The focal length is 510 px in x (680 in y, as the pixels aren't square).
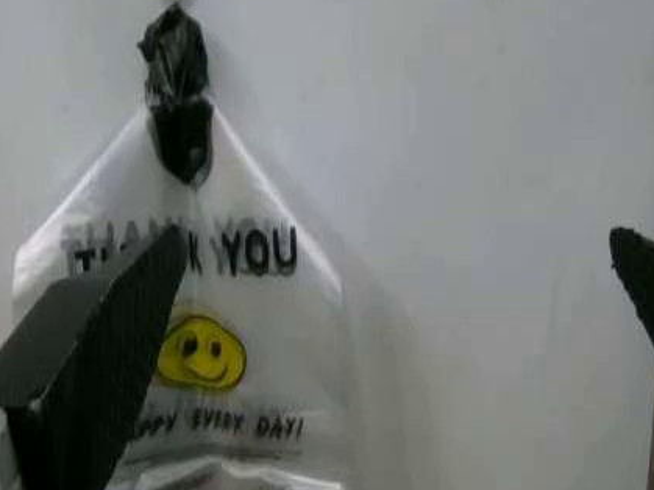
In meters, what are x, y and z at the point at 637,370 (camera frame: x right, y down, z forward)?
(0.345, 0.105, 0.550)

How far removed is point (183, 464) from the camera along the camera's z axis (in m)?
0.558

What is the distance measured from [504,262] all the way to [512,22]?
0.607 ft

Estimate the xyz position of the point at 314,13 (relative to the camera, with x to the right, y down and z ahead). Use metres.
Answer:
(-0.012, -0.173, 0.501)

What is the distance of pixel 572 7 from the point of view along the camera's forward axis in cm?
49.1

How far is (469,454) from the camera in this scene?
22.55 inches

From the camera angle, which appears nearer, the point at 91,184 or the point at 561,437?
the point at 91,184

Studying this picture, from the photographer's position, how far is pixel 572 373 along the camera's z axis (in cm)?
55.3

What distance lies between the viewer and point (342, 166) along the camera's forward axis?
1.721 feet

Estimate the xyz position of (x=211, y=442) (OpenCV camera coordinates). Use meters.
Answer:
(-0.125, 0.161, 0.557)

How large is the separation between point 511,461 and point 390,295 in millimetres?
203

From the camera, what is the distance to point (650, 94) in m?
0.502

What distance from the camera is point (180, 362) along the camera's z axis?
0.549 m

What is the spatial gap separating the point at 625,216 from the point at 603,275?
5.2 cm

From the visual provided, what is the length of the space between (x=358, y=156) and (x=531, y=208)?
0.612ft

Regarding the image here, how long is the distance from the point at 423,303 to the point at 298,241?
0.497 feet

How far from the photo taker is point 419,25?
1.636 feet

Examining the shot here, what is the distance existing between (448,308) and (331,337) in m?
0.137

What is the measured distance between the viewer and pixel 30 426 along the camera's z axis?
0.233ft
